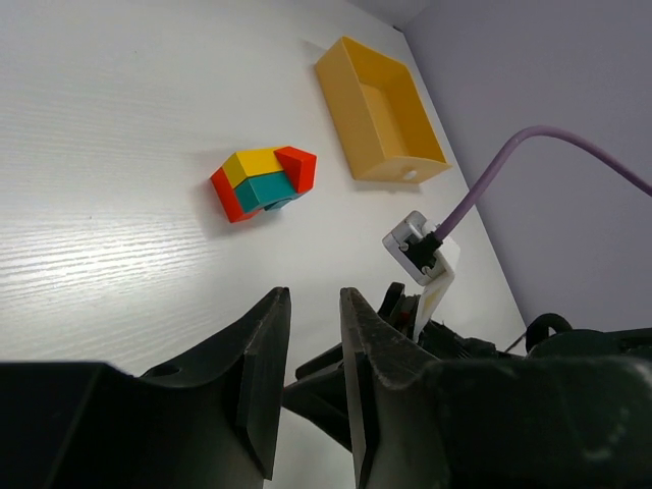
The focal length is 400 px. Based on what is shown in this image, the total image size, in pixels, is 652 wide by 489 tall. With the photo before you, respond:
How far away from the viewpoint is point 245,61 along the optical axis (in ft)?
1.591

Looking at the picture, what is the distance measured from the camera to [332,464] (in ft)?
1.188

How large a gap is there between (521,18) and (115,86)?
0.782 m

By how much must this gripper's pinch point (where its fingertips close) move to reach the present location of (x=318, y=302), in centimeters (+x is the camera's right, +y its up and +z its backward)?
(-0.5, -3.8, -26.6)

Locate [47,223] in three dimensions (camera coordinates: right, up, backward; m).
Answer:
(-0.188, 0.018, -0.264)

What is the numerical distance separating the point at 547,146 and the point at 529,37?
0.218m

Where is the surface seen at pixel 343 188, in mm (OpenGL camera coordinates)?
(20, 81, -529)

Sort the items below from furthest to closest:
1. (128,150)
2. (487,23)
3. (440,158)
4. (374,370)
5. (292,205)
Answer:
(487,23)
(440,158)
(292,205)
(128,150)
(374,370)

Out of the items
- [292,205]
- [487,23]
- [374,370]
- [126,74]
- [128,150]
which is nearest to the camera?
[374,370]

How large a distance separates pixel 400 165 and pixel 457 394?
0.560 meters

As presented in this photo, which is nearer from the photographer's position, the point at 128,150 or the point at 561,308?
the point at 128,150

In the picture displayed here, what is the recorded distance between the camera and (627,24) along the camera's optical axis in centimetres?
67.2

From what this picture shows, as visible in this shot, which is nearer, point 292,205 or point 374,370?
point 374,370

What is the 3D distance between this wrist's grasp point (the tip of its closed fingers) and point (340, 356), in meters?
0.184

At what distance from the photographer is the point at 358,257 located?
49.2 centimetres

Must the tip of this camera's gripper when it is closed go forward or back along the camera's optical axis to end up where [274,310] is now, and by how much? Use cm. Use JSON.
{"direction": "back", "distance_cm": 3.4}

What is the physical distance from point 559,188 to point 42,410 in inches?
34.64

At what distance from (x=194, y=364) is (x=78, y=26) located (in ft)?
1.291

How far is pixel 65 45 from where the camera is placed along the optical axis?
0.325m

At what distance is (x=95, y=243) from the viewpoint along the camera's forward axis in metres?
0.281

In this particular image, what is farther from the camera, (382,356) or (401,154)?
(401,154)

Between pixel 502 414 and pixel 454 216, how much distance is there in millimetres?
220

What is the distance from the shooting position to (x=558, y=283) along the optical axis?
0.782 metres

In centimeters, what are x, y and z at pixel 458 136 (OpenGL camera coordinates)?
(29.1, 25.5, -88.8)

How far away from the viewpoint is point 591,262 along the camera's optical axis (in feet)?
2.433

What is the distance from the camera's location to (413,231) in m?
0.237

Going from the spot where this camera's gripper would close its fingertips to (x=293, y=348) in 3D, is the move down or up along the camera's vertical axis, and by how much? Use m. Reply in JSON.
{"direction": "down", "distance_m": 0.076}
